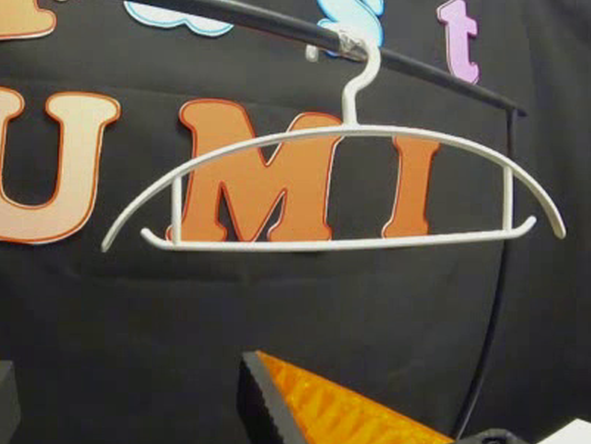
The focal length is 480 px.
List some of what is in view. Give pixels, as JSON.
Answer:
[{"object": "bare hanger", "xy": [335, 189]}]

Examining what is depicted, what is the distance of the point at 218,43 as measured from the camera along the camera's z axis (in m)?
0.87

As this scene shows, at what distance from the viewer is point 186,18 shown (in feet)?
2.71

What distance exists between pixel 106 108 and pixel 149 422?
2.400 feet

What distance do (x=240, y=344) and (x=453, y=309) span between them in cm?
54.7

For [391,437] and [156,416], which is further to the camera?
[156,416]

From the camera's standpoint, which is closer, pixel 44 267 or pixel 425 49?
pixel 44 267

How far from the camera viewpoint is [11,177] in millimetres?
718

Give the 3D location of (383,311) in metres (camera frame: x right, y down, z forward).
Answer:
(0.208, 0.227, 1.035)

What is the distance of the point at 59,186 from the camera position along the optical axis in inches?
29.80

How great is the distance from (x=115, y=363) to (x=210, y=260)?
296mm

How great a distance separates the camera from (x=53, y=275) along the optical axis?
2.527ft

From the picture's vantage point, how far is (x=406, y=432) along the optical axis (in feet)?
0.42

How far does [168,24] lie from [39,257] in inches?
22.31

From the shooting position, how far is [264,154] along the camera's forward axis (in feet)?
2.99

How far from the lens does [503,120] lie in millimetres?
1162

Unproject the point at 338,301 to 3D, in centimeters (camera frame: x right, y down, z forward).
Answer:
(9.7, 18.8, 98.4)

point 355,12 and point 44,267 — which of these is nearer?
point 44,267
